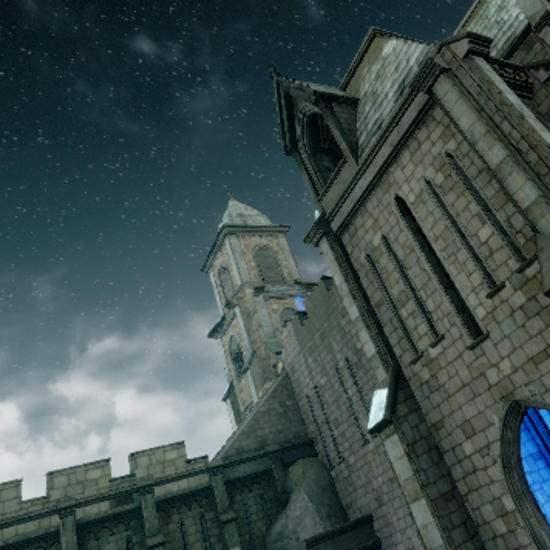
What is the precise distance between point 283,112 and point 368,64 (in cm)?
368

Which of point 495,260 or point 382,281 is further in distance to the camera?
point 382,281

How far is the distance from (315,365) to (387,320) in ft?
34.8

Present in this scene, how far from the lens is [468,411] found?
12040 mm

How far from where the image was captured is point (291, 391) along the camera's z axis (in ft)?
87.1

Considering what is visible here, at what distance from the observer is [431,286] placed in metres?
12.8

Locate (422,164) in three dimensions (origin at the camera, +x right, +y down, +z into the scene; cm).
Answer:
(404, -304, 1281)

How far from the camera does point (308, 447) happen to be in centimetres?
2494

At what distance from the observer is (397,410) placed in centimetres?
1323

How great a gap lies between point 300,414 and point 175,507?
7215 millimetres

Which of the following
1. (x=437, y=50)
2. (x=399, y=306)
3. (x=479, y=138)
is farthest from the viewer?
(x=399, y=306)

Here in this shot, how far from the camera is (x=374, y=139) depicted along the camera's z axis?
1434cm

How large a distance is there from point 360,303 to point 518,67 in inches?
325

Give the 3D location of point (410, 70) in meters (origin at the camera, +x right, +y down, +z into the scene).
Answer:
(3.90, -5.90, 13.25)

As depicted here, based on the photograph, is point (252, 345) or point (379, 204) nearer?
point (379, 204)

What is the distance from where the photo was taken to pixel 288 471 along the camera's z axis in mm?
23705

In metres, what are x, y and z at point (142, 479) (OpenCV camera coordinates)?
(-5.11, 7.99, 21.55)

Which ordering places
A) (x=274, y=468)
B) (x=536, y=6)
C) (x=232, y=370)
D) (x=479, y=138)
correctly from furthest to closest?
(x=232, y=370) → (x=274, y=468) → (x=536, y=6) → (x=479, y=138)

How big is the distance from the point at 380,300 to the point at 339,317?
8011mm

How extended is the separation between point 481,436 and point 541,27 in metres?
13.8

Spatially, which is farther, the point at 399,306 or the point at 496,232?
the point at 399,306

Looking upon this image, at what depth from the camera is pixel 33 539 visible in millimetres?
19459

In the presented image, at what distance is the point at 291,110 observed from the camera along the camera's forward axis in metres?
18.5
